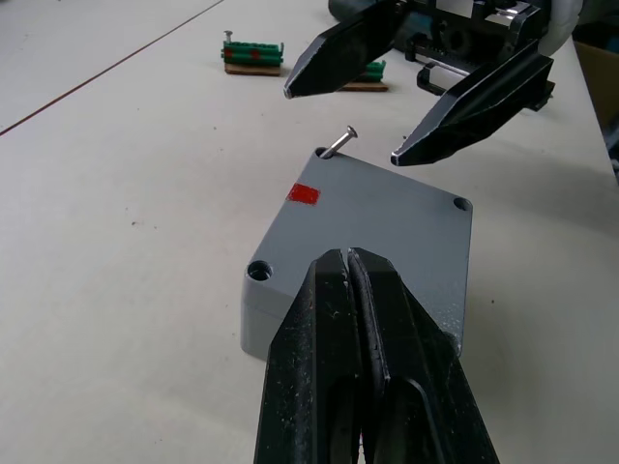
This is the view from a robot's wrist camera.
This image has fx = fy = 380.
Query: How far back from the lens is the lid at (387, 223)? A rough figure will do.
Result: approximately 14 centimeters
Query: Relative to the camera, is point (229, 238) farther off than point (192, 37)? Reply YES or NO.
Result: NO
Query: Does point (326, 335) lie farther from the camera than point (156, 381)? Reply YES or NO.
Result: NO
Query: Tell me the distance from the camera to point (210, 377). A rough figure will do.
Result: approximately 15 centimeters
Query: camera to point (162, 334) distance pls
A rough figure will do.
Result: approximately 16 centimeters
Query: Are the camera and point (558, 157) separated by more than 20 centimeters? Reply YES or NO.
Result: YES
